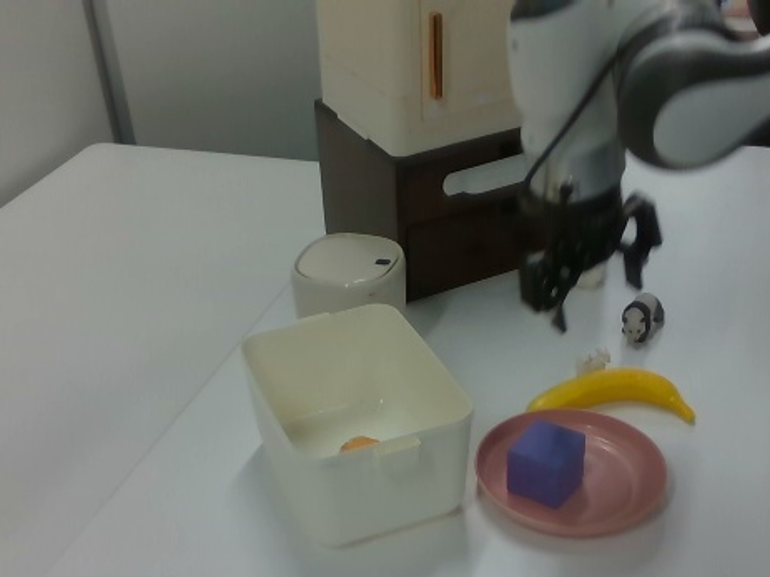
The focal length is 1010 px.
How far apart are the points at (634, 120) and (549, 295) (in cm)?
26.1
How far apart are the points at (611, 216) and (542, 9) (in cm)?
21.5
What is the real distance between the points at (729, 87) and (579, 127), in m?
0.146
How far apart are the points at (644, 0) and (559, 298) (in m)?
0.294
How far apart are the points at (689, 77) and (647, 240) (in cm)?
29.1
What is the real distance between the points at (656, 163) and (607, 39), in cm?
11.3
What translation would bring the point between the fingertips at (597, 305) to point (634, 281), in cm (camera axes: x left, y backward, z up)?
-3.7, 0.4, 2.4
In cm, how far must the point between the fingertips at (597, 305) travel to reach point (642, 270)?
5.6
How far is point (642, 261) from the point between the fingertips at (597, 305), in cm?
6.2
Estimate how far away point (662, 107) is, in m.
0.745
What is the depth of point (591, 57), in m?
0.814
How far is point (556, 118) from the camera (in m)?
0.852
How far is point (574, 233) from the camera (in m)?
0.940
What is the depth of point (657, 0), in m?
0.801
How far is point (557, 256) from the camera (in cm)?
97.0
